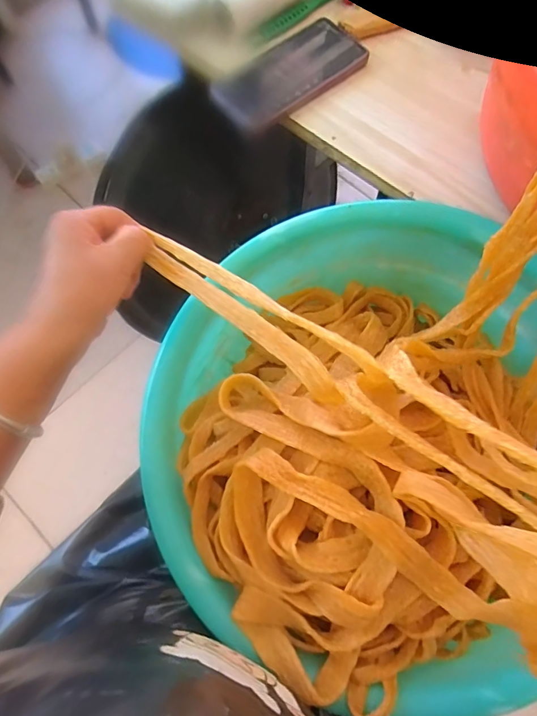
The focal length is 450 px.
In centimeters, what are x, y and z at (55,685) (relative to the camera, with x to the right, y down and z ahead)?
(-9.7, 14.9, 20.4)

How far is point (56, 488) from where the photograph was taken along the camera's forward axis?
1.111 meters

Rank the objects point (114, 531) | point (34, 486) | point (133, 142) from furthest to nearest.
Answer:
1. point (34, 486)
2. point (133, 142)
3. point (114, 531)

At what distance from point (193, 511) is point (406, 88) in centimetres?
48.9

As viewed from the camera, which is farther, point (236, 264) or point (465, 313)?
point (236, 264)

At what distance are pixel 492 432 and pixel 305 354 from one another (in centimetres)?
11.0

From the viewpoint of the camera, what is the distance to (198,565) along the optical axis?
388 millimetres

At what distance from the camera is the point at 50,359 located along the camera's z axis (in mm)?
309

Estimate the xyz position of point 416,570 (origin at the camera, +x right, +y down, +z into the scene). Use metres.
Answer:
(0.113, 0.163, 0.343)

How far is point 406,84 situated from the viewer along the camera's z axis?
0.488m

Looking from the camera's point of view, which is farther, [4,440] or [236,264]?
[236,264]

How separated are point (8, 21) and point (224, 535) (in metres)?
2.034

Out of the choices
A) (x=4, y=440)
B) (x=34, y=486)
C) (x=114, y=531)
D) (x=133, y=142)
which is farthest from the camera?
(x=34, y=486)

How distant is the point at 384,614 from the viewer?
1.122 ft

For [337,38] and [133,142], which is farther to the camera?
[133,142]

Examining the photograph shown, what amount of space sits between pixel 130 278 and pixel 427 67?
0.414 m

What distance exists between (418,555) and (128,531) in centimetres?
29.2

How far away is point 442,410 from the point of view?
21.9 cm

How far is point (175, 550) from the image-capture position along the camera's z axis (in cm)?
39.2

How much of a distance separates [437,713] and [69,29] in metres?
2.122

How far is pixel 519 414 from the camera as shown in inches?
16.25

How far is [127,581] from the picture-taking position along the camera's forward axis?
43.1 centimetres

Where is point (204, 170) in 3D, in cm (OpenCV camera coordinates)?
(-11.0, -31.9, 76.5)
